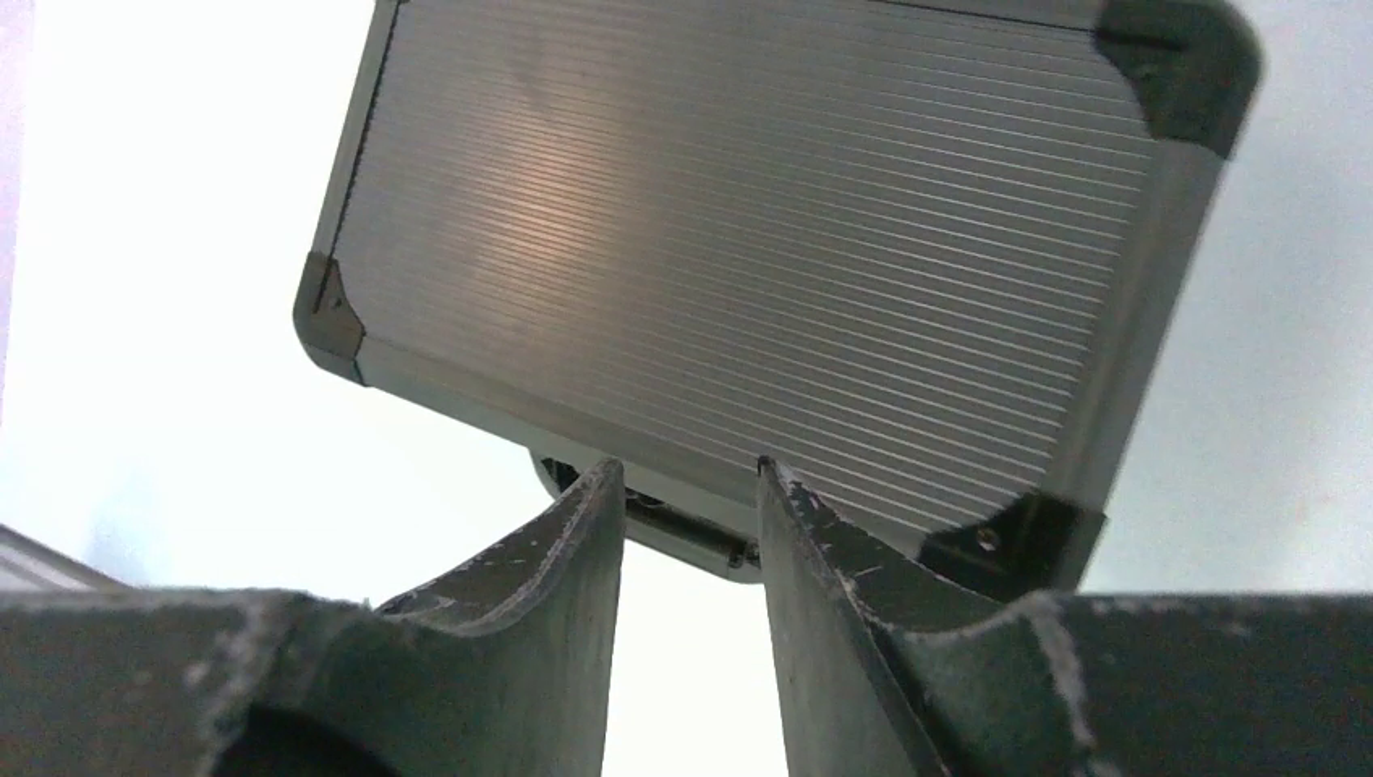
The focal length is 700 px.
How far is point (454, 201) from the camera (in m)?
0.290
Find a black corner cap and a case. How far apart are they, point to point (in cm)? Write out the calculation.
Black corner cap: pixel (1179, 44), depth ≈ 20.2 cm
Case: pixel (727, 233), depth ≈ 25.2 cm
Offset in the image plane ≈ 13.8 cm
Depth offset = 25.2 − 20.2 = 5.0 cm
Straight-line distance = √(offset in the image plane² + depth offset²) = √(13.8² + 5.0²) = 14.7 cm
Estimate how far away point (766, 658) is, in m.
0.362
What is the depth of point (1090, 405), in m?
0.216
